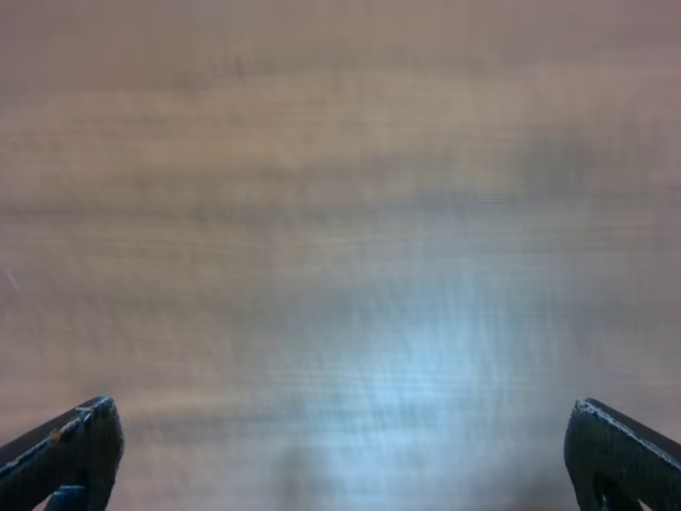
Input: How far is pixel (179, 301) from me, looking through this camera? Answer in a sentence.
Output: Along the camera's viewing axis, pixel (179, 301) is 20.0 cm out.
Input: i need the depth for pixel (179, 156)
Answer in a sentence.
Output: The distance from the camera to pixel (179, 156) is 23.7 cm.
Input: What's the distance from my viewpoint to pixel (117, 222)? Answer in a sentence.
Output: Along the camera's viewing axis, pixel (117, 222) is 22.6 cm out.
Input: How far off is pixel (131, 210) from whoever took this picture? Answer in a sentence.
Output: From the lens, pixel (131, 210) is about 22.7 cm away.
Input: What depth does the camera see pixel (246, 168) at? Answer in a sentence.
Output: In this image, the depth of pixel (246, 168) is roughly 22.7 cm.
Input: What is the depth value of pixel (447, 39)? Answer in a sentence.
Output: From the viewpoint of this photo, pixel (447, 39) is 24.2 cm away.
